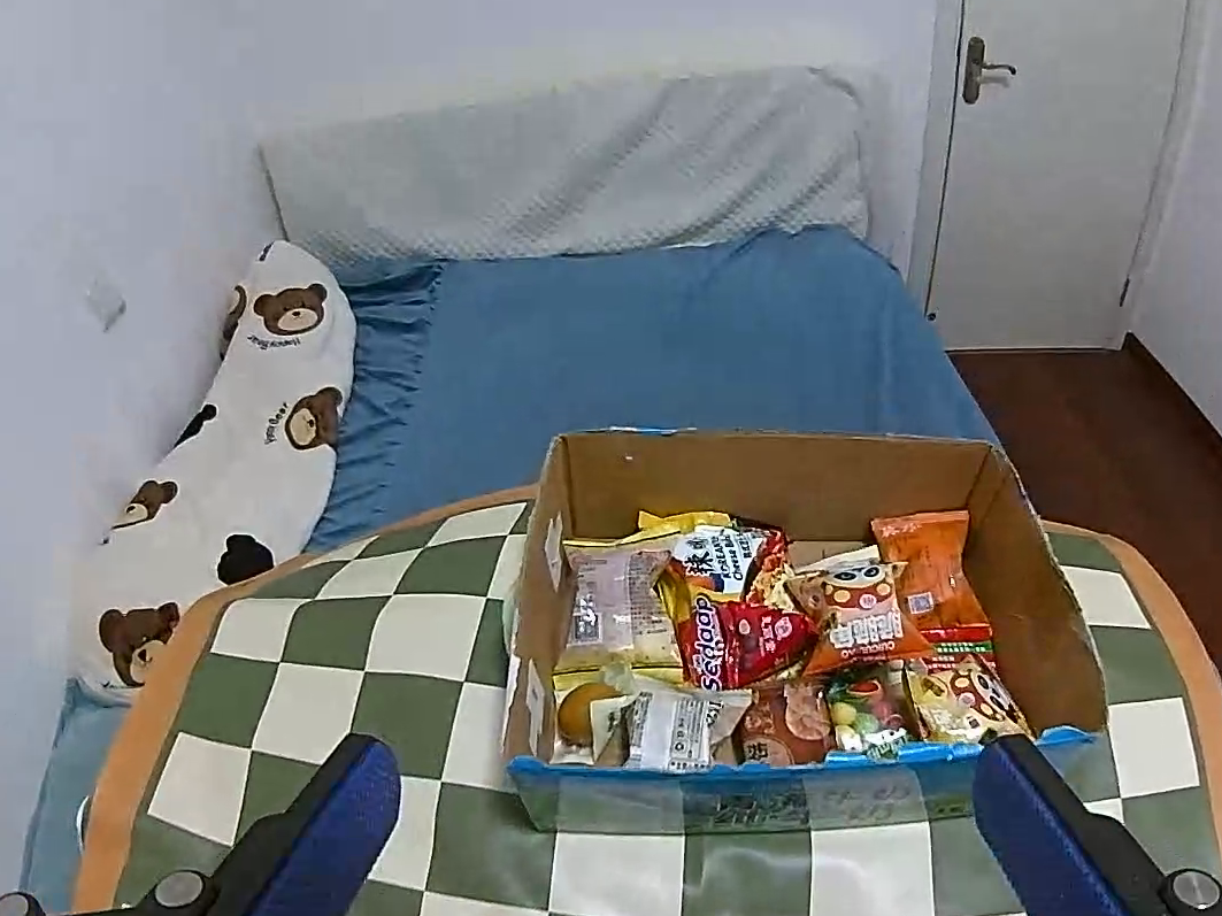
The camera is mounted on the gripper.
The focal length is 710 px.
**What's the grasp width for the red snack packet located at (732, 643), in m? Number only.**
0.06

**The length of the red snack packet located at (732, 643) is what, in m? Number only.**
0.08

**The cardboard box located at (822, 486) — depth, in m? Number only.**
0.53

